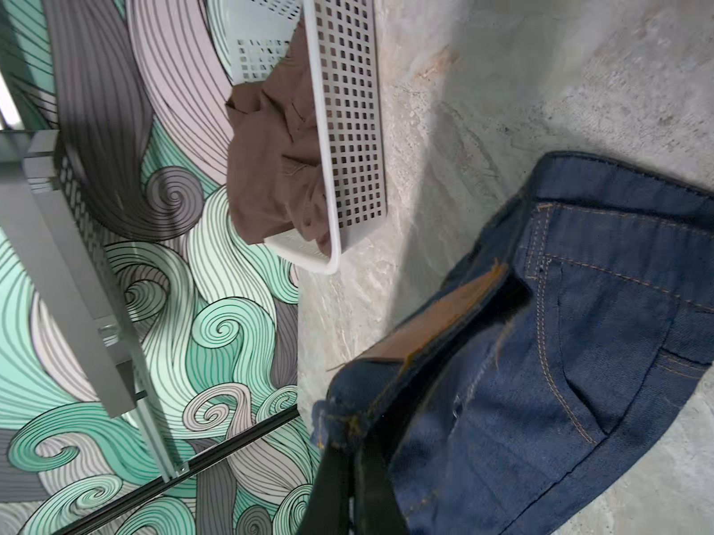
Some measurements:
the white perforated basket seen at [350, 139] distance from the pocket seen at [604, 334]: 26.7 cm
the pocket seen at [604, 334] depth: 21.1 cm
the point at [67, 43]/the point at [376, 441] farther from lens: The point at [67, 43]
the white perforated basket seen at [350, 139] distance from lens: 32.0 cm
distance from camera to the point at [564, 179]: 21.5 cm
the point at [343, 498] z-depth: 6.5 cm
